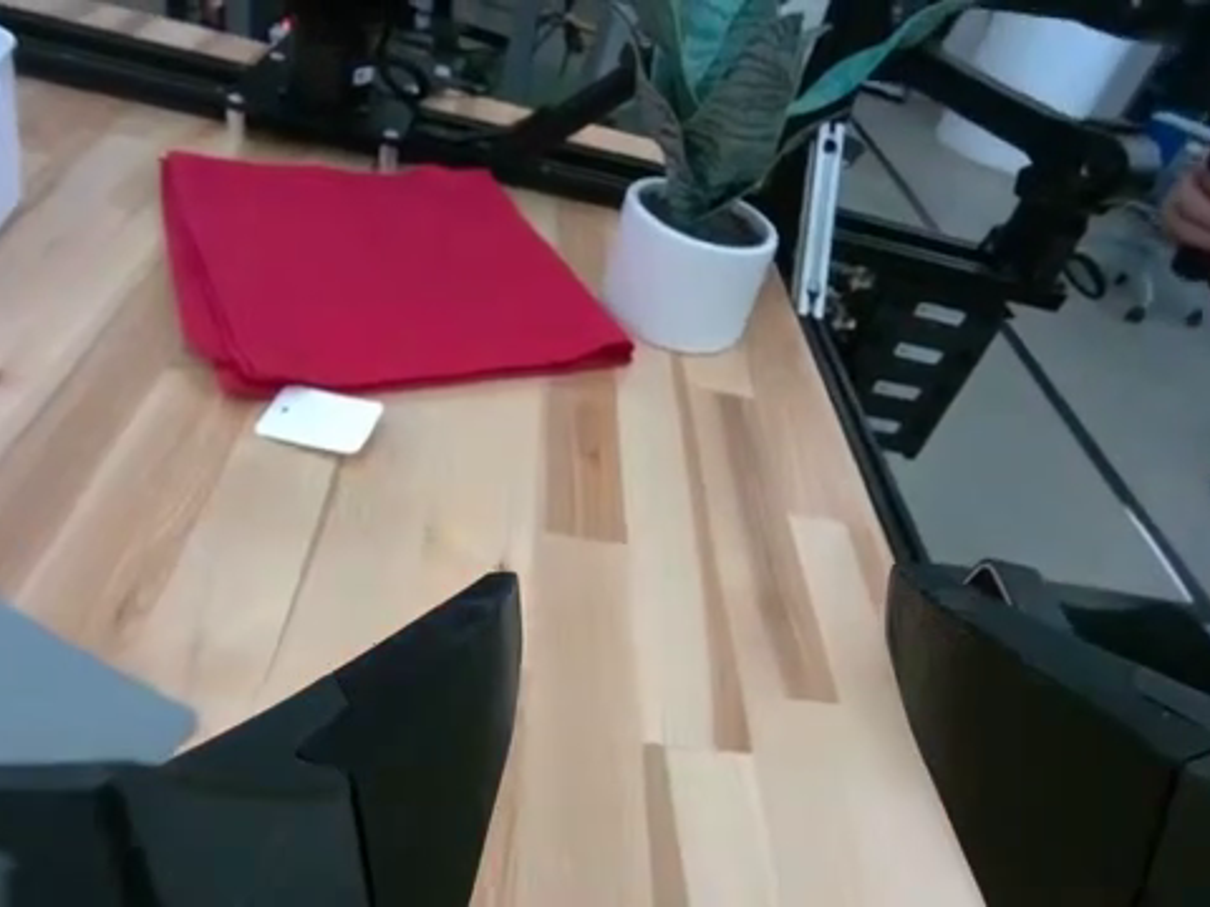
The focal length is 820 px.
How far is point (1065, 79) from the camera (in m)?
4.021
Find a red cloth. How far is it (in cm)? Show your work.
Pixel: (369, 280)
Edge pixels: (172, 274), (570, 274)
Span in the image = 570 - 172 = 398 px
Real span ~ 22.7 cm
Depth = focal length * real span / span in the image = 820 * 22.7 / 398 = 46.8 cm
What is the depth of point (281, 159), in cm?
56.6
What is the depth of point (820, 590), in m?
0.386
